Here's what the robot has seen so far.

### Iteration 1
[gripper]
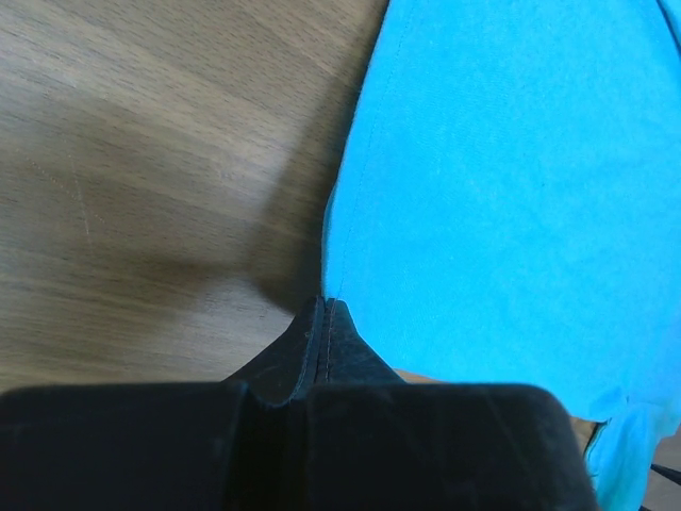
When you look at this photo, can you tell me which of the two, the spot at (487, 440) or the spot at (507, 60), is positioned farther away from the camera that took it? the spot at (507, 60)
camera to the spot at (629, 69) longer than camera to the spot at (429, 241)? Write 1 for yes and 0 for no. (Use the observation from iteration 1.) 1

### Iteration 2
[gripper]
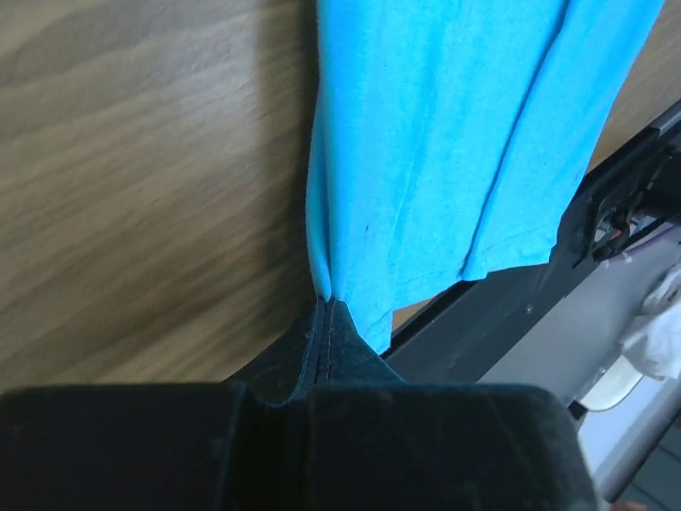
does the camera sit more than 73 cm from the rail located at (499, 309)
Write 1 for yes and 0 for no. 0
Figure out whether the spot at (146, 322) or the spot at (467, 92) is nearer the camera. the spot at (146, 322)

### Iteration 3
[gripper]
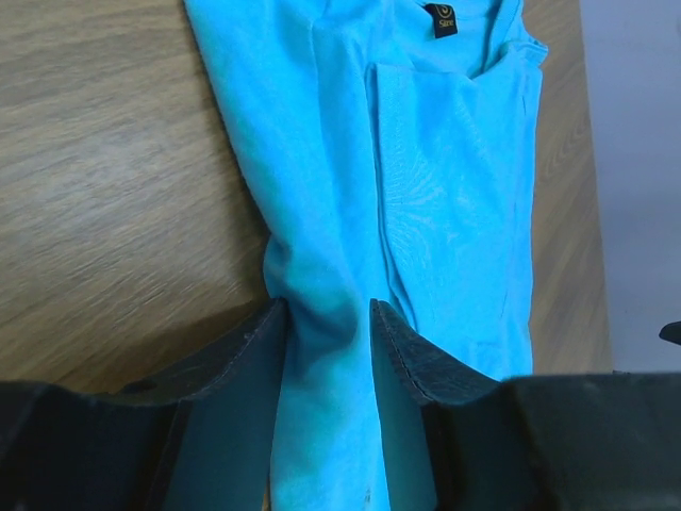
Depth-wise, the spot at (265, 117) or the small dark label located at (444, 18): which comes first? the spot at (265, 117)
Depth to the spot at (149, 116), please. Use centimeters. 11.5 cm
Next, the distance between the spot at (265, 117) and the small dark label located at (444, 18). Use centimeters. 12.9 cm
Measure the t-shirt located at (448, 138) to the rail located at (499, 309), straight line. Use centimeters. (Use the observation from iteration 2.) 18.1 cm
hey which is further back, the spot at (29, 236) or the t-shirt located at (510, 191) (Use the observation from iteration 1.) the t-shirt located at (510, 191)
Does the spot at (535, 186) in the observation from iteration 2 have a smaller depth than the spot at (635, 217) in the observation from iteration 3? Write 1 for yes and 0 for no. 1
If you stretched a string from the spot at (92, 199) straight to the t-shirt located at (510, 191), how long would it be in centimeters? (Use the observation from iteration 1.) 20.5 cm
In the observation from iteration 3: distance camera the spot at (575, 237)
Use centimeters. 42.7 cm
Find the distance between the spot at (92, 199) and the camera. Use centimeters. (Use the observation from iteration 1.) 13.3 cm
